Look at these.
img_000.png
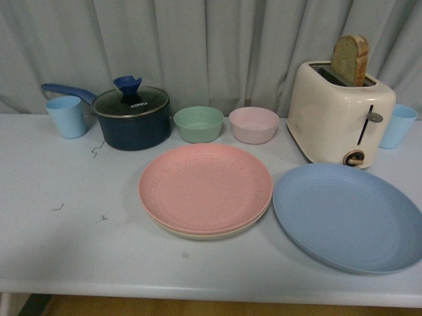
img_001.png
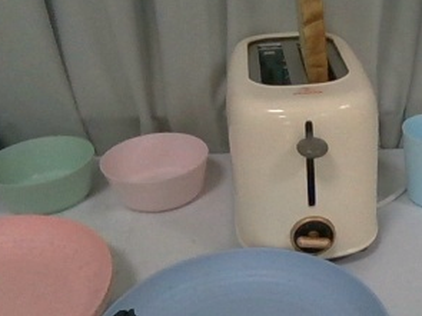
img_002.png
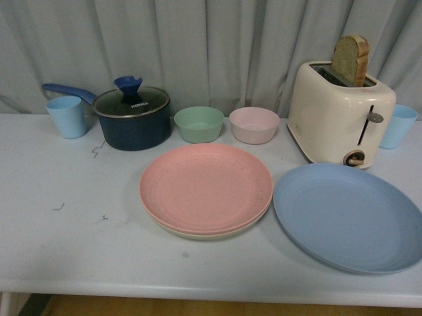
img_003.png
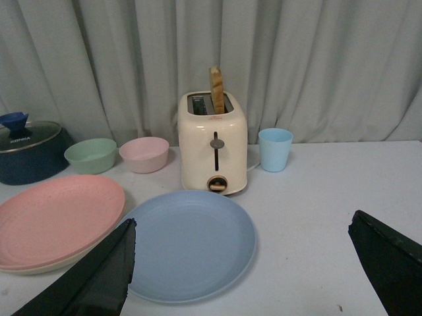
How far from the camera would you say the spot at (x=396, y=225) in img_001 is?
roughly 22 inches
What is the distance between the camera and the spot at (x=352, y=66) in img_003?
roughly 24 inches
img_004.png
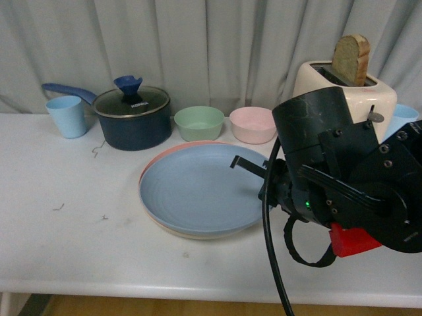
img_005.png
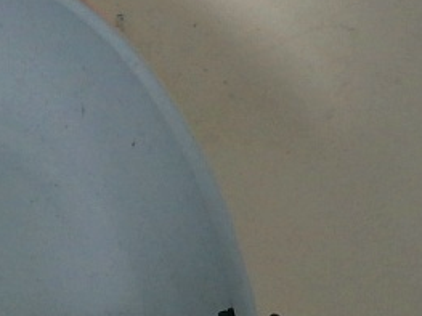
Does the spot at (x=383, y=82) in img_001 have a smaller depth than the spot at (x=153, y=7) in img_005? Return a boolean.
false
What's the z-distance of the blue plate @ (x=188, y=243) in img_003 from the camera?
roughly 17 inches
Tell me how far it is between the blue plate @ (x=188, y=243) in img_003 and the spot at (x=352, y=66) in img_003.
roughly 21 inches
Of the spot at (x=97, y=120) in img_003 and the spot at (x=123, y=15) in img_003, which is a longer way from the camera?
the spot at (x=97, y=120) in img_003
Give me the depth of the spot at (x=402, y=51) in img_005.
roughly 6 inches
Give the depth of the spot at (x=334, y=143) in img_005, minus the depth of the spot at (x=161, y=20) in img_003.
-15 inches
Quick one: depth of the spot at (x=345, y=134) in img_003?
roughly 28 inches
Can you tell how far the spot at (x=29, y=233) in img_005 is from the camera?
roughly 5 inches
